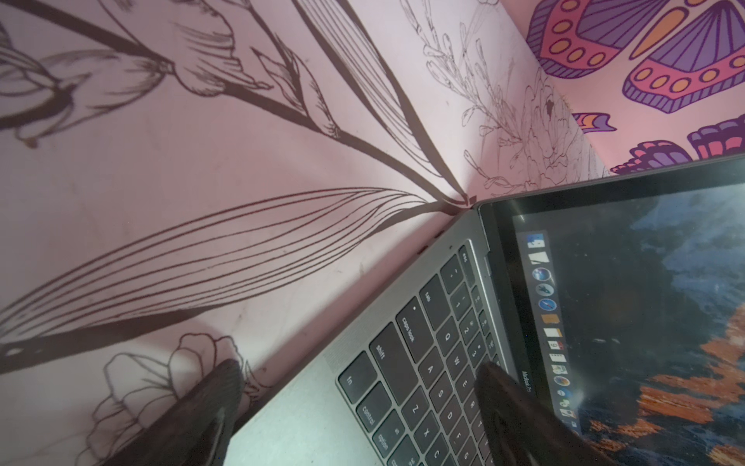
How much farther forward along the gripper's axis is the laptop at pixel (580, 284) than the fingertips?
5.8 cm.
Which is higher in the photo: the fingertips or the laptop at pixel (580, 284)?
The laptop at pixel (580, 284).
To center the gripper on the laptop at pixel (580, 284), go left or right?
Right.
